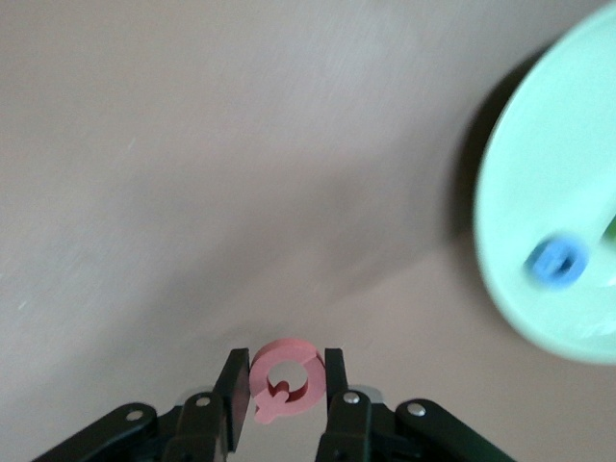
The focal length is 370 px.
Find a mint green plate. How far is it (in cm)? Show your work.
Pixel: (546, 183)
Opposite edges: (545, 55), (545, 347)
Size in the image = 347 - 55 = 292 px
Actual size: about 16.2 cm
Distance = focal length * actual size / size in the image = 370 * 16.2 / 292 = 20.5 cm
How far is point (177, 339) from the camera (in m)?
0.230
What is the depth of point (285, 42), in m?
0.193
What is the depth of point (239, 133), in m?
0.202
